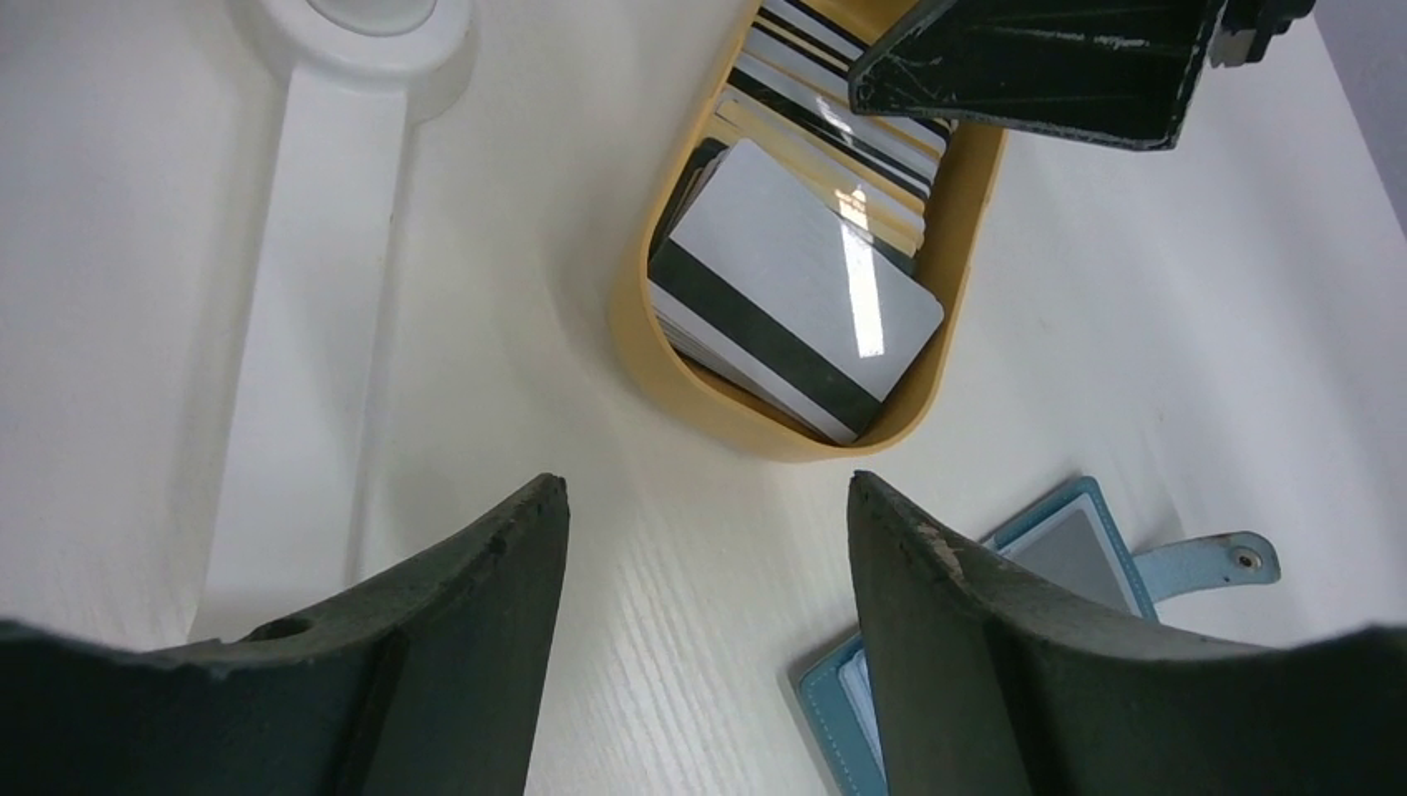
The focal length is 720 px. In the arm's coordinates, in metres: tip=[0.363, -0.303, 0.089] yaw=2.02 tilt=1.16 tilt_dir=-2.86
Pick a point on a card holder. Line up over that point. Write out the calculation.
Card holder: pixel (691, 393)
Going straight down, the gripper lands at: (614, 519)
Gap right in the picture ≈ 0.011 m
Gap up in the picture ≈ 0.031 m
Picture right, in the arm's axes = (cos(yaw), sin(yaw)) = (cos(2.02), sin(2.02)) = (-0.434, 0.901)
Picture up, in the arm's axes = (-sin(yaw), cos(yaw)) = (-0.901, -0.434)
Move = gap right × picture right + gap up × picture up = 0.011 × (-0.434, 0.901) + 0.031 × (-0.901, -0.434) = (-0.033, -0.004) m
New position = tip + move = (0.363, -0.303) + (-0.033, -0.004) = (0.330, -0.307) m
Length of the move = √((-0.033)² + (-0.004)²) = 0.033 m
Lined up before moving (within 0.02 m)? 0.033 ≥ 0.02, so no
